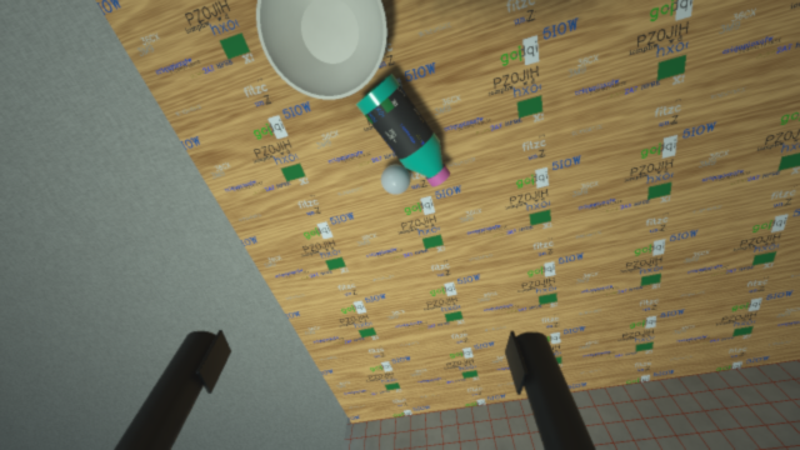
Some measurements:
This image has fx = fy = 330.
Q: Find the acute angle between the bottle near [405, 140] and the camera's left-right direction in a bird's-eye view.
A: 53°
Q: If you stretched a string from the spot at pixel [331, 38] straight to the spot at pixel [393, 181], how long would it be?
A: 7.0 inches
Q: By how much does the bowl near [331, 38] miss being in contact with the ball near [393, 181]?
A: 4.1 inches
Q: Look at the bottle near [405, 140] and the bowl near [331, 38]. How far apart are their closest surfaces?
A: 0.4 inches
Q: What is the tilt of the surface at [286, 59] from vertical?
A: 37°
